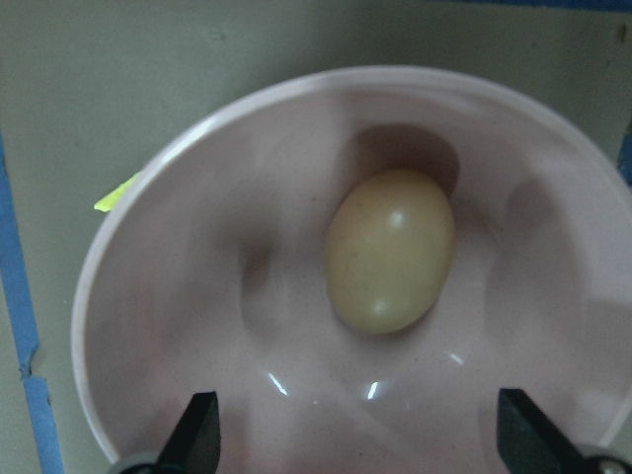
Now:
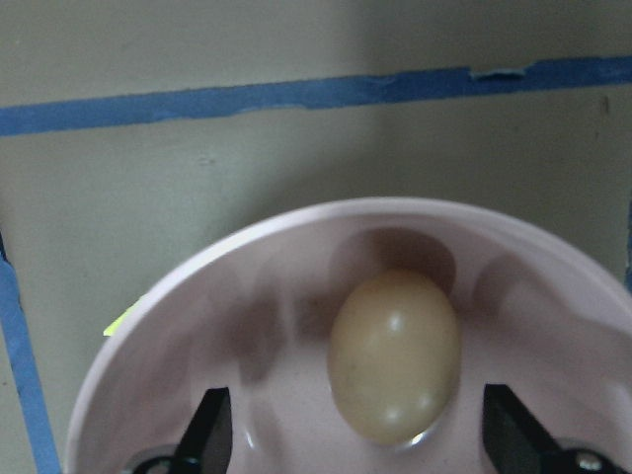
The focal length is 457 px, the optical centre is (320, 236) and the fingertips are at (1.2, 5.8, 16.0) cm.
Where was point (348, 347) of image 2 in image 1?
[351, 237]
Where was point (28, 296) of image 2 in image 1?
[13, 160]
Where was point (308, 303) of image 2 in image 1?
[307, 199]
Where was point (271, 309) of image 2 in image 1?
[270, 200]
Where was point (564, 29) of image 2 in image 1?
out of view
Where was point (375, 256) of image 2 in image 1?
[380, 155]
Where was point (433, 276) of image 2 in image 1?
[436, 179]
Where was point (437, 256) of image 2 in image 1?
[443, 160]
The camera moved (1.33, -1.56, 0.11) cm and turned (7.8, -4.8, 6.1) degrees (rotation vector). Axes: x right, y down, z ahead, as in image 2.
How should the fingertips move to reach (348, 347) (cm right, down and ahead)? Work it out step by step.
In image 1: (351, 237)
Lens distortion: small
Without the rotation = (351, 237) rotated by (-7.8, 4.8, -6.1) degrees = (394, 294)
Parallax in y = 294 - 347 = -53 px
Pixels from centre = 294 - 236 = 58 px
Depth = (focal length * move down - pixels from centre * move ahead) / parallax = (457 * (-1.56) - 58 * 0.11) / (-53) = (-712.92 - 6.38) / (-53) = -719.3 / (-53) = 13.6 cm
Right of the camera = (x - centre x) * depth / focal length = (348 - 320) * 13.6 / 457 = 0.8 cm
Down from the camera = (y - centre y) * depth / focal length = (347 - 236) * 13.6 / 457 = 3.3 cm
Offset = (right, down, depth) - fingertips = (0.8, 3.3, 13.6) - (1.2, 5.8, 16.0) = (-0.4, -2.5, -2.4) cm
Between the fingers? no
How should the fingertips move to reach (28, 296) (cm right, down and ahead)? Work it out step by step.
In image 1: (13, 160)
Lens distortion: small
Without the rotation = (13, 160) rotated by (-7.8, 4.8, -6.1) degrees = (65, 254)
Parallax in y = 254 - 296 = -42 px
Pixels from centre = 254 - 236 = 18 px
Depth = (focal length * move down - pixels from centre * move ahead) / parallax = (457 * (-1.56) - 18 * 0.11) / (-42) = (-712.92 - 1.98) / (-42) = -714.9 / (-42) = 17.0 cm
Right of the camera = (x - centre x) * depth / focal length = (28 - 320) * 17.0 / 457 = -10.9 cm
Down from the camera = (y - centre y) * depth / focal length = (296 - 236) * 17.0 / 457 = 2.2 cm
Offset = (right, down, depth) - fingertips = (-10.9, 2.2, 17.0) - (1.2, 5.8, 16.0) = (-12.1, -3.6, 1.0) cm
Between the fingers? no
